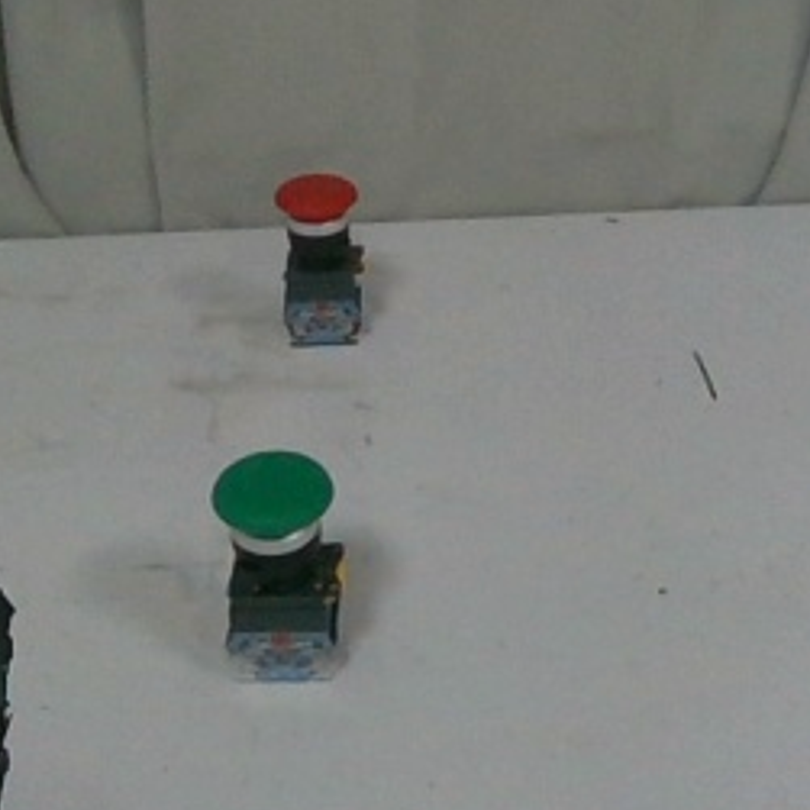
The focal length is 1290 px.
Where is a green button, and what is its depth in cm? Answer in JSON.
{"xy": [269, 495], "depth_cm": 40.3}
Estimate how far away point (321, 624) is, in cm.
41.5
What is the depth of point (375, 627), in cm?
45.2
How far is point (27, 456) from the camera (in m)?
0.542
